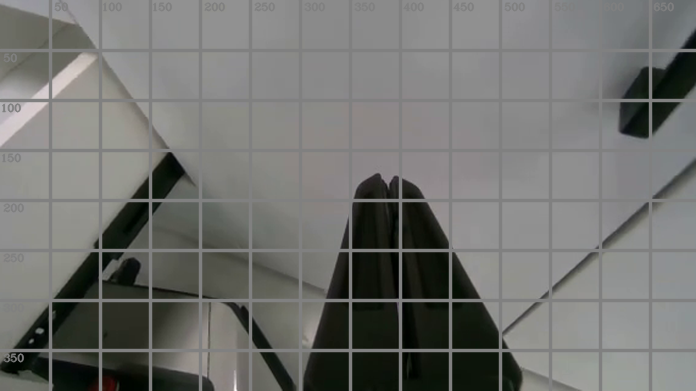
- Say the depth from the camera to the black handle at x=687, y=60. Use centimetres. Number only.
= 11.3
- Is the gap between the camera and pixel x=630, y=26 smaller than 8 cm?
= no
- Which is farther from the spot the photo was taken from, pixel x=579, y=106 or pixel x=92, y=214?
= pixel x=92, y=214
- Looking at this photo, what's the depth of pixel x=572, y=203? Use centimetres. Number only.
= 19.7
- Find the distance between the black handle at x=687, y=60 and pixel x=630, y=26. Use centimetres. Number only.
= 1.9
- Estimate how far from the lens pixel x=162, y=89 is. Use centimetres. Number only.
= 28.8
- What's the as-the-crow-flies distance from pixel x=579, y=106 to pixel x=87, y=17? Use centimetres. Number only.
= 28.7
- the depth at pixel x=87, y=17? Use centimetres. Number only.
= 25.7
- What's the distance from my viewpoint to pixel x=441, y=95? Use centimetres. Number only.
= 17.8
